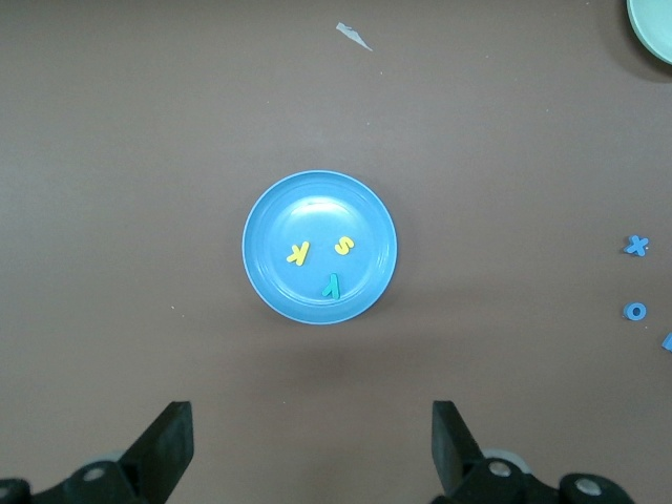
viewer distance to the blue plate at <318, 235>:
53 centimeters
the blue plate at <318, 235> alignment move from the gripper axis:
left by 2 centimeters and up by 6 centimeters
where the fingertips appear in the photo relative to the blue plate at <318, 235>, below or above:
below
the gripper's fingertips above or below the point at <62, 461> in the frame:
above
